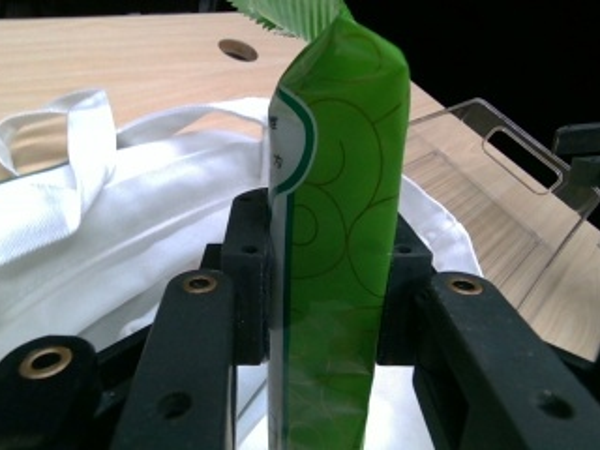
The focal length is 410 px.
From the viewpoint of this photo, the packet near column 334, row 216 is 7.6 centimetres away.
The segment joining the packet near column 334, row 216 and the bag near column 25, row 244 has a length of 11.6 centimetres.
Along the camera's viewing axis, pixel column 295, row 137 is 7.3 centimetres out.
Looking at pixel column 15, row 355 and the bag near column 25, row 244, the camera sits closer to pixel column 15, row 355.
Relative to the camera, pixel column 563, row 210 sits at a depth of 52.9 centimetres.
